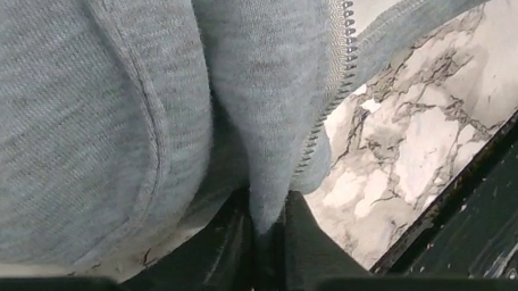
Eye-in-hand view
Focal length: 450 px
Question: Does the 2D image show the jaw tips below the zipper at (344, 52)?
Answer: yes

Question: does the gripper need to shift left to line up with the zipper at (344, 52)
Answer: no

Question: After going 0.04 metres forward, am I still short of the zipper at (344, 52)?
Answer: no

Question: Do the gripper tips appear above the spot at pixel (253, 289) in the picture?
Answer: yes

